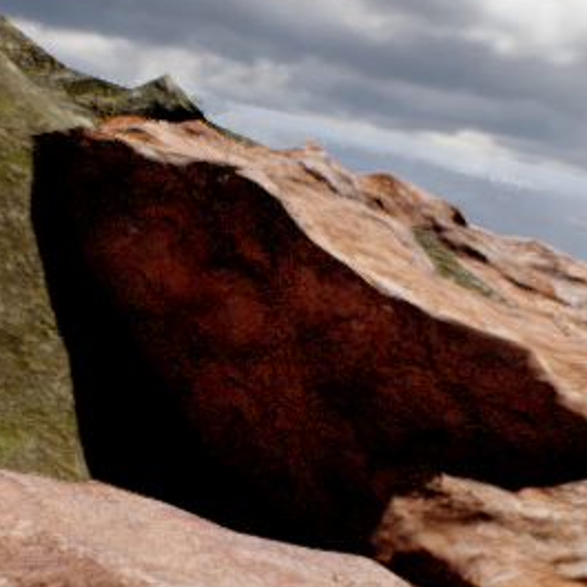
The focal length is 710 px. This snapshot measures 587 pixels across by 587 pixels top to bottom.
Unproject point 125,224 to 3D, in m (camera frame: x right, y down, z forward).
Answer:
(-6.66, -2.58, 27.62)

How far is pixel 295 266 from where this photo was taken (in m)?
25.6

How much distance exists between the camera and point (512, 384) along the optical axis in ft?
86.5

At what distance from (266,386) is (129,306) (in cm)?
653

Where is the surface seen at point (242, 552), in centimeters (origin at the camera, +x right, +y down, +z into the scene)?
(-145, 730, 1908)

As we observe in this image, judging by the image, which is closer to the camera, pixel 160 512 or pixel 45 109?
pixel 160 512

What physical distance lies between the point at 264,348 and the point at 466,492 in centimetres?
828

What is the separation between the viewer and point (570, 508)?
2456 centimetres

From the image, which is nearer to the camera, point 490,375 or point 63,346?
point 63,346

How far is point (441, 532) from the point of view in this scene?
22.5 metres

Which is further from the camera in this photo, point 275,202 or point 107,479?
point 275,202

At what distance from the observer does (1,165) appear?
27.5 metres

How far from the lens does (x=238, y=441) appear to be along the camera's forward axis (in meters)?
24.4

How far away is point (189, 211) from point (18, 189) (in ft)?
22.3

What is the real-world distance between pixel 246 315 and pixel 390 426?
644cm

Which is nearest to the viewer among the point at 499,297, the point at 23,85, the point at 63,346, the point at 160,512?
the point at 160,512

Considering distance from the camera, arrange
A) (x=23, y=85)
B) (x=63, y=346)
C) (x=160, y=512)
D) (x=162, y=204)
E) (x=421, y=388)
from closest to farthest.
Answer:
(x=160, y=512) < (x=63, y=346) < (x=421, y=388) < (x=162, y=204) < (x=23, y=85)

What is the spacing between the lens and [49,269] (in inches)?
1026

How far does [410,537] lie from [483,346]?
7.58 m

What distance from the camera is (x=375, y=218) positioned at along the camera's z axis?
36902 millimetres

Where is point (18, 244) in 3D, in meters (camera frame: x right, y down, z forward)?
(-10.27, -1.77, 25.72)

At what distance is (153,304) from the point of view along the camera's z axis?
26757 mm

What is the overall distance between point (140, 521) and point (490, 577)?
10655 mm
